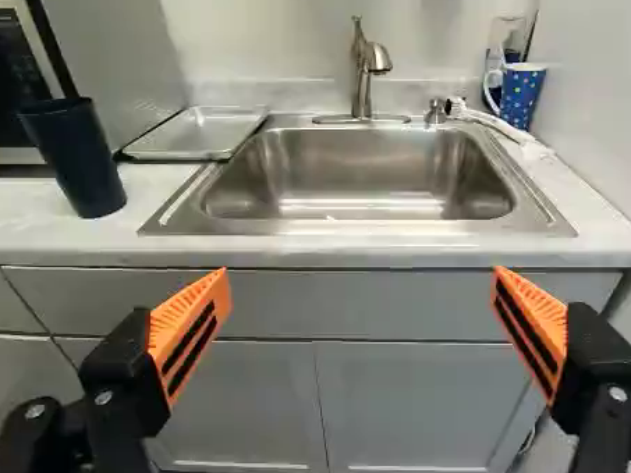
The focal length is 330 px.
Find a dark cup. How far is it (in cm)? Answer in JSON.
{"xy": [64, 131], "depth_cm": 43.8}
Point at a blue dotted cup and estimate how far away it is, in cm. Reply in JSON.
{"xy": [523, 77], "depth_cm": 73.0}
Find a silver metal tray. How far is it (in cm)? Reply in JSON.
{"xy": [204, 132], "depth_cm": 81.0}
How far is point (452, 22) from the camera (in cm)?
85.4
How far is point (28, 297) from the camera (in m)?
0.51
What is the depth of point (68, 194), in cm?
48.7
